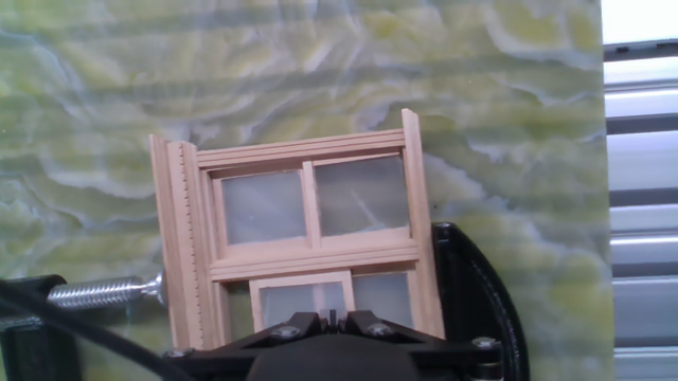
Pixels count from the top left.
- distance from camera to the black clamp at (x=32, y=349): 27.3 centimetres.
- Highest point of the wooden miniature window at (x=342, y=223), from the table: 2.7 centimetres.
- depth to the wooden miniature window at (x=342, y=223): 26.8 centimetres.
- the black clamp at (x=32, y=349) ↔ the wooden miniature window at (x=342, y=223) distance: 19.1 centimetres.
